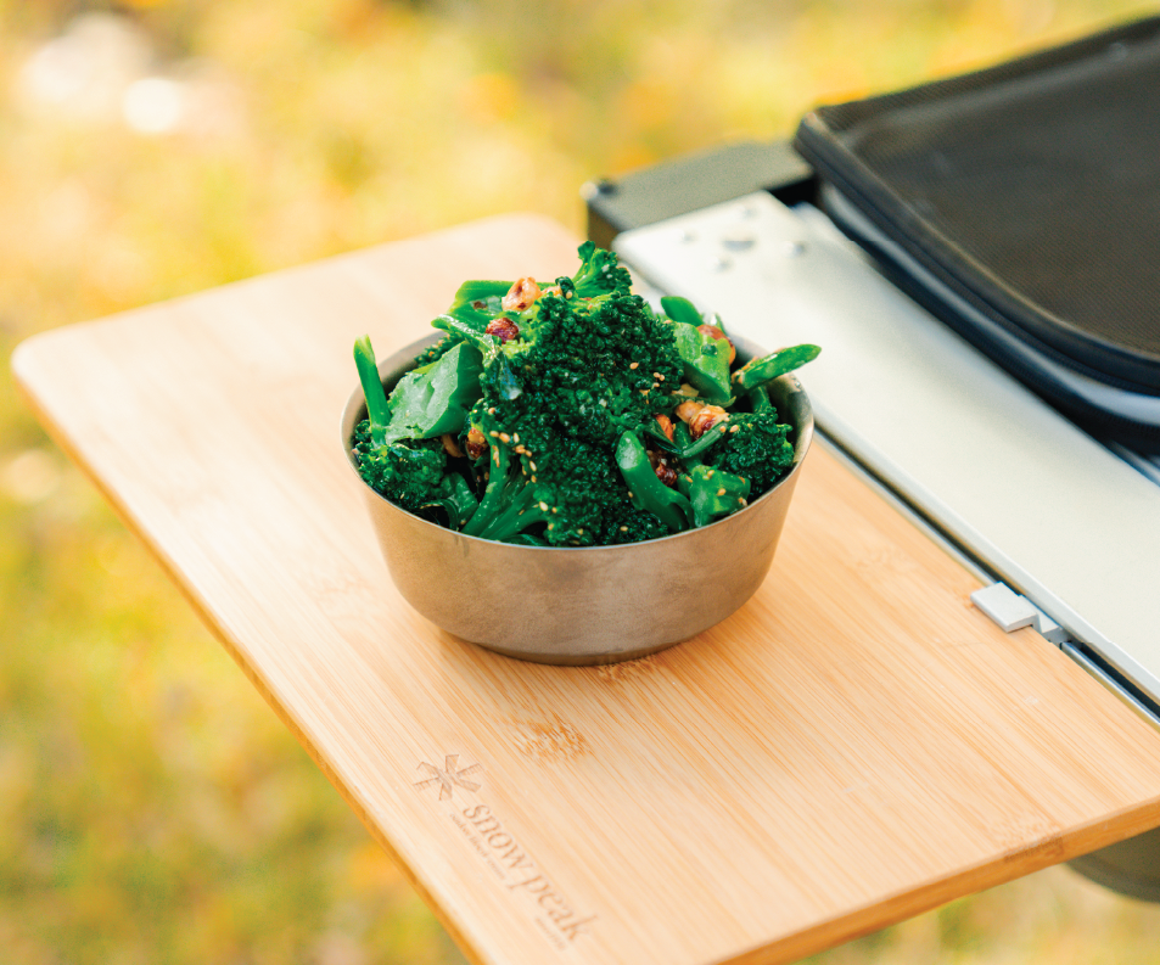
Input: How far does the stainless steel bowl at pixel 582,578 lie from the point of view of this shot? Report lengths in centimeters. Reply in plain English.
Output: Along the camera's viewing axis, the stainless steel bowl at pixel 582,578 is 48.3 cm out.
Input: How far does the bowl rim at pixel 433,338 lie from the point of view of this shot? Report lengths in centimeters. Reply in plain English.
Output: Along the camera's viewing axis, the bowl rim at pixel 433,338 is 56.0 cm out.
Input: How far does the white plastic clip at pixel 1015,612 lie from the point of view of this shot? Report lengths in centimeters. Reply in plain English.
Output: Along the camera's viewing axis, the white plastic clip at pixel 1015,612 is 53.7 cm out.
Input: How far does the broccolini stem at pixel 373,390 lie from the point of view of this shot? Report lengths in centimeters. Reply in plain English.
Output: Along the camera's viewing axis, the broccolini stem at pixel 373,390 is 52.4 cm out.
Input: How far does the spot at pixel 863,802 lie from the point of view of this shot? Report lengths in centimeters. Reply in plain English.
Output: Along the camera's viewing axis, the spot at pixel 863,802 is 48.2 cm out.
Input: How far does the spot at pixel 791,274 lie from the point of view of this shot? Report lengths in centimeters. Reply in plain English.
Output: Along the camera's viewing axis, the spot at pixel 791,274 is 67.9 cm out.
